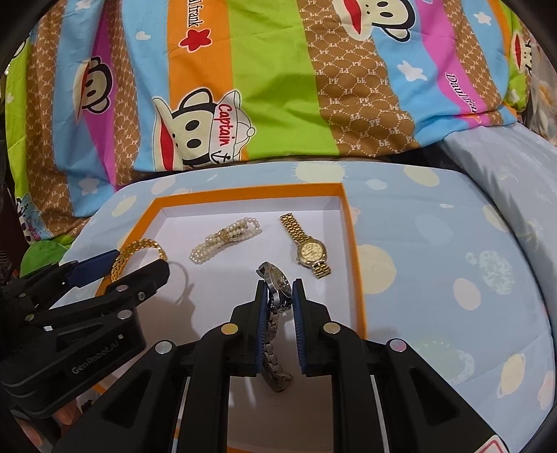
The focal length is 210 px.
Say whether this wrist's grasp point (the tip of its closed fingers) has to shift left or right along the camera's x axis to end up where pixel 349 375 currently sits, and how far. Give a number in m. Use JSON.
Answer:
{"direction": "right", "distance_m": 0.020}

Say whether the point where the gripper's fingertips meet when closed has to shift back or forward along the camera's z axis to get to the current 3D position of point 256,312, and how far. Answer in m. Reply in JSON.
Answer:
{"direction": "back", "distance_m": 0.040}

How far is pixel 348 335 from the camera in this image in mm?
71

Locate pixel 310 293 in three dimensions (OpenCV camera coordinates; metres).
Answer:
(0.022, 0.042, 0.149)

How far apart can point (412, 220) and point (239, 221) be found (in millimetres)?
162

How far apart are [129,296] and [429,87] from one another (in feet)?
1.700

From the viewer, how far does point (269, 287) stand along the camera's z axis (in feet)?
0.381

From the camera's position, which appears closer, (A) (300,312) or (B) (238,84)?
(A) (300,312)

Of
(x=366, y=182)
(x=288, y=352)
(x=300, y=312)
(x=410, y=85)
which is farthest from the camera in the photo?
(x=410, y=85)

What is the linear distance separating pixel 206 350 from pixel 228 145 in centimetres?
36.1

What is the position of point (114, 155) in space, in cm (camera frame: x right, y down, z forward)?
(-41.7, -19.8, 39.8)

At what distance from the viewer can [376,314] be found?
0.129 metres

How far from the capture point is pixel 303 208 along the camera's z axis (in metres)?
0.206

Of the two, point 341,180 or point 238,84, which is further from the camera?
point 238,84

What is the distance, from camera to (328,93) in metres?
0.310

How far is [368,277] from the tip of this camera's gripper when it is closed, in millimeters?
68

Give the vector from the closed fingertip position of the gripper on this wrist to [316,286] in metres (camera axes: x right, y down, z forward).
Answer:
(0.026, 0.001, 0.023)

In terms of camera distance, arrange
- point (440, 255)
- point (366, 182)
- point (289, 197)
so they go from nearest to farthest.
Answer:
point (440, 255) < point (289, 197) < point (366, 182)

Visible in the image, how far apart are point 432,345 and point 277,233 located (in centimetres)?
15.7

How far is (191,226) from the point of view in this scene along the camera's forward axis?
0.218m

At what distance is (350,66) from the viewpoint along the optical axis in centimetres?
28.0

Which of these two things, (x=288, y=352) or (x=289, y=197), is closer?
(x=288, y=352)

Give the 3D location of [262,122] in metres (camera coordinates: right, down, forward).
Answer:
(-0.030, -0.199, 0.348)

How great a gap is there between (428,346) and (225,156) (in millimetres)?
375

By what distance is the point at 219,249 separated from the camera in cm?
19.0

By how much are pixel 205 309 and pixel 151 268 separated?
0.054 metres

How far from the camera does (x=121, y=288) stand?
88 millimetres
